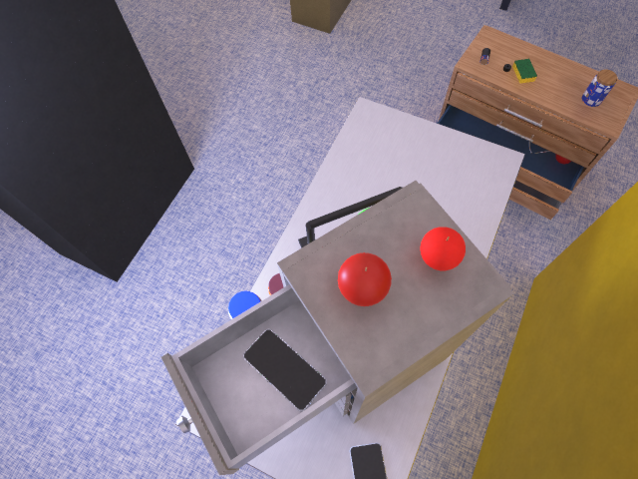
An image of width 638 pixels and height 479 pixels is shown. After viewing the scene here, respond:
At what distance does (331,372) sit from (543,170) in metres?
1.646

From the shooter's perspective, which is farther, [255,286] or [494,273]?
[255,286]

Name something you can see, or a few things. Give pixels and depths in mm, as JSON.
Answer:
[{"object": "phone", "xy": [285, 369], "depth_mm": 826}]

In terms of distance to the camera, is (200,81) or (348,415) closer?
(348,415)

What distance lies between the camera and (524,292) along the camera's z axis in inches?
81.35

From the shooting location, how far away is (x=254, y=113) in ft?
8.263

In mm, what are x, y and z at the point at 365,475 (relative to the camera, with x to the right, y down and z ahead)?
(106, 537, 1104)

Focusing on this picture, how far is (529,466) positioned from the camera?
4.236ft

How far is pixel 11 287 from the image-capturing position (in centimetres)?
214.7

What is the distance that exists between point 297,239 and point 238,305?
29.5 cm

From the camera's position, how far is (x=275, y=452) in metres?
1.137

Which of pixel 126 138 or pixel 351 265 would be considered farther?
pixel 126 138

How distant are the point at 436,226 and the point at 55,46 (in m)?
1.229

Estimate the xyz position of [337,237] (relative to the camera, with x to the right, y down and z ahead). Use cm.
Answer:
(3.1, -0.4, 80.5)

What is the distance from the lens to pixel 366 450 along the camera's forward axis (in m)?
1.126

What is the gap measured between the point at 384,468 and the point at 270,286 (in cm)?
49.1

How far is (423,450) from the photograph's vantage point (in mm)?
1819

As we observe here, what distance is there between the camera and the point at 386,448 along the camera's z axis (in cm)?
113.4
